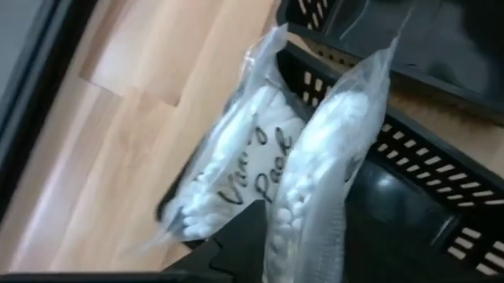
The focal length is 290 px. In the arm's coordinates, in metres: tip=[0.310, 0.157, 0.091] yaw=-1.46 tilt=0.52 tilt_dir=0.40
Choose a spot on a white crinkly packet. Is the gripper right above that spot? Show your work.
White crinkly packet: at (310, 209)
Going straight down, the gripper lands at: (301, 213)
Gap right in the picture ~ 0.004 m
Gap up in the picture ~ 0.002 m
Picture right, in the arm's axes = (cos(yaw), sin(yaw)) = (cos(-1.46), sin(-1.46)) = (0.111, -0.994)
Picture up, in the arm's axes = (-sin(yaw), cos(yaw)) = (0.994, 0.111)
Move = gap right * picture right + gap up * picture up = 0.004 * (0.111, -0.994) + 0.002 * (0.994, 0.111) = (0.002, -0.004) m
Target = tip + move = (0.310, 0.157) + (0.002, -0.004) = (0.312, 0.153) m
Distance to move = sqrt(0.002**2 + (-0.004)**2) = 0.004 m
Lined up (within 0.02 m)? 0.004 < 0.02, so yes
